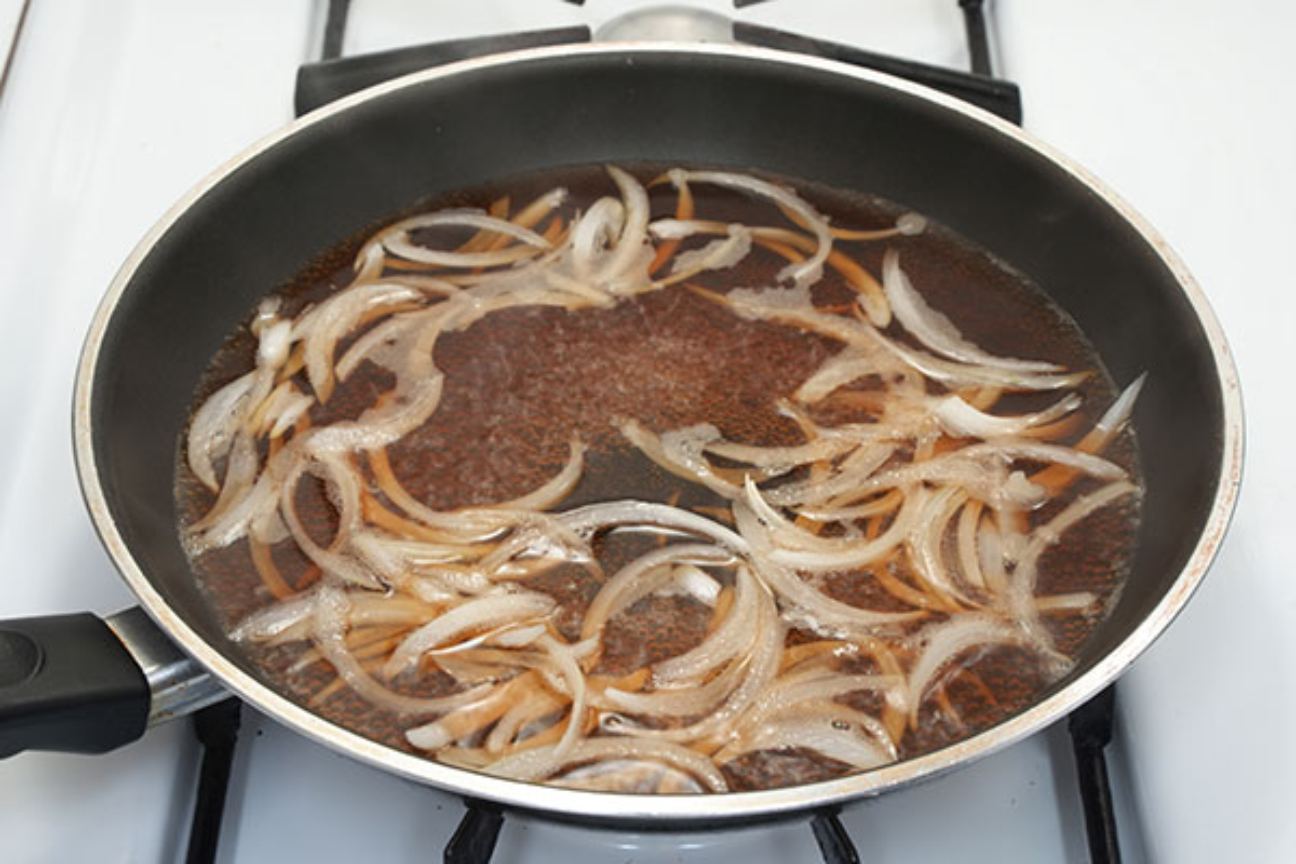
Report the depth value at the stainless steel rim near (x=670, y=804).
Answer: 47.2cm
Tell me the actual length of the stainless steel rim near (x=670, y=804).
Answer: 27.7cm
